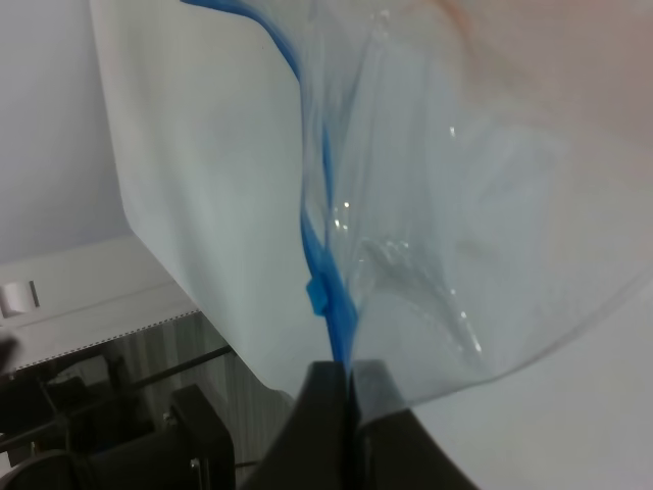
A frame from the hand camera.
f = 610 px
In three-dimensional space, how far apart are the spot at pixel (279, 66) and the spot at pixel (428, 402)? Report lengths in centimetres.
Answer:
21.7 cm
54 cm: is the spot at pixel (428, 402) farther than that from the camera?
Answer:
nope
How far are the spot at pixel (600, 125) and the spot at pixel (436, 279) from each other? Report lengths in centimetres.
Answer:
11.5 cm
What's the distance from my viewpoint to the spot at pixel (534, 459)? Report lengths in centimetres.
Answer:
27.8 cm
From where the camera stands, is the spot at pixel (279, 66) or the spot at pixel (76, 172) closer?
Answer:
the spot at pixel (279, 66)
